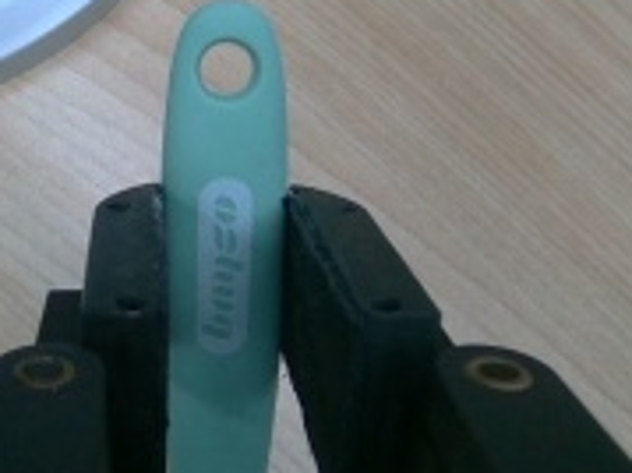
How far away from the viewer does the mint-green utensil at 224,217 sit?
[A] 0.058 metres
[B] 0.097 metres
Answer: B
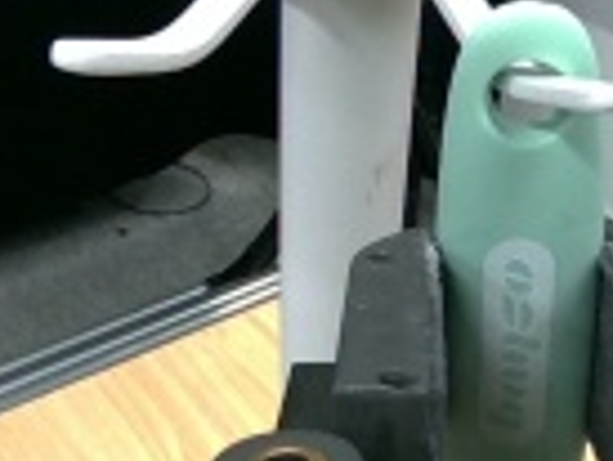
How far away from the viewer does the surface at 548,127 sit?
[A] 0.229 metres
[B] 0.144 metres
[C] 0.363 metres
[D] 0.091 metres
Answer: D
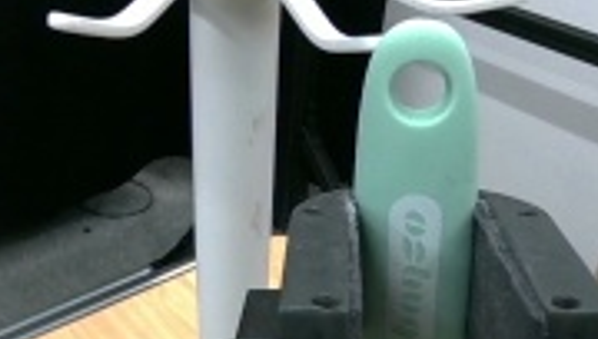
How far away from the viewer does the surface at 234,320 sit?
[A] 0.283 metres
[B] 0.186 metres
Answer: B
